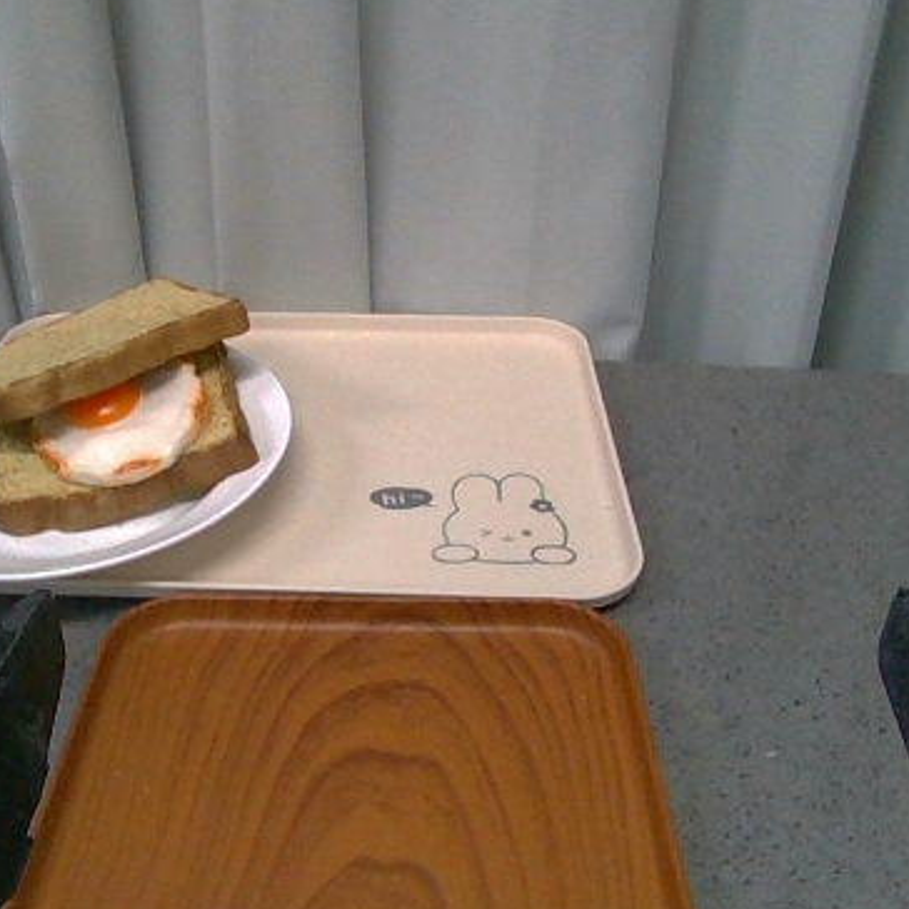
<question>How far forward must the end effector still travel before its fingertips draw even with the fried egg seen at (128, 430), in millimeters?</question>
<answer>344 millimeters.</answer>
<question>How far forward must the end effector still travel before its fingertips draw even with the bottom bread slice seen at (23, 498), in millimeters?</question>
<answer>307 millimeters.</answer>
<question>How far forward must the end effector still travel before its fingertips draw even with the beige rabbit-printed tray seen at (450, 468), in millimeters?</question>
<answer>370 millimeters.</answer>
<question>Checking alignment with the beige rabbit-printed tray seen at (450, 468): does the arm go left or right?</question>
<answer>Right.</answer>
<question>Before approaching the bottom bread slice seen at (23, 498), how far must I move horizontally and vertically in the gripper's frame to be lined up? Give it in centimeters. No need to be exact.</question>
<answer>Left by 17 centimeters; down by 21 centimeters.</answer>
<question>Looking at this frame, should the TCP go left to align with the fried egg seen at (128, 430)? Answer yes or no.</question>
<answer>Yes.</answer>
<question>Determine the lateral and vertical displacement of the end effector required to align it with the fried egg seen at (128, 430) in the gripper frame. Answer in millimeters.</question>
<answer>Left by 130 millimeters; down by 196 millimeters.</answer>
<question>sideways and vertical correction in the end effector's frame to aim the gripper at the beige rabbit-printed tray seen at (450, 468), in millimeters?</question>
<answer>Right by 34 millimeters; down by 236 millimeters.</answer>
